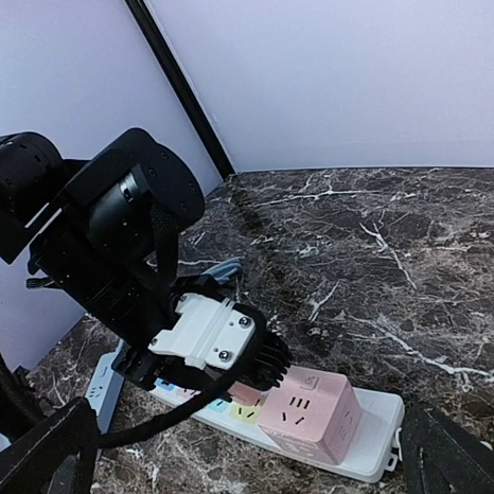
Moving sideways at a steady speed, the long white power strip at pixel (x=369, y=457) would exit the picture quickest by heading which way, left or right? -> right
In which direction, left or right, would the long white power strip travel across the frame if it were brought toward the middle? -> left
